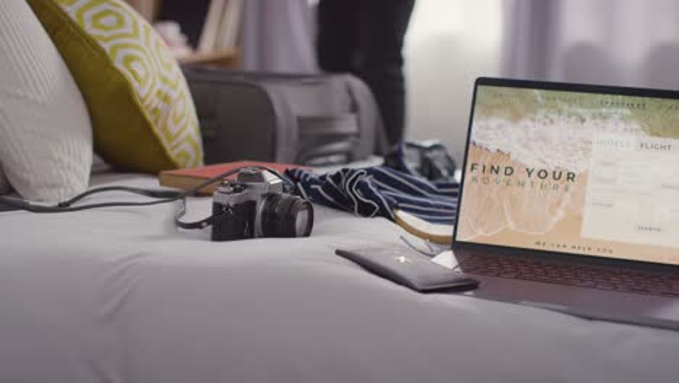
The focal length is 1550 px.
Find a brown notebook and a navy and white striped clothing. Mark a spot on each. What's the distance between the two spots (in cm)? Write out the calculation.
Brown notebook: pixel (211, 171), depth ≈ 247.9 cm
Navy and white striped clothing: pixel (379, 193), depth ≈ 227.2 cm
Gap in the image plane ≈ 26.7 cm
Depth gap = 247.9 - 227.2 = 20.7 cm
Total distance = sqrt(gap in the image plane^2 + depth gap^2) = sqrt(26.7^2 + 20.7^2) = 33.8 cm
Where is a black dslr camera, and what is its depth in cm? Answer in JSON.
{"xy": [258, 208], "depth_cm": 206.6}
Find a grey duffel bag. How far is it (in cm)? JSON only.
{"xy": [285, 116], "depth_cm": 304.4}
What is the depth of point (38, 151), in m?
2.31
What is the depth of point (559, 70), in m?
4.20
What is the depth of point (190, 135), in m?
2.69
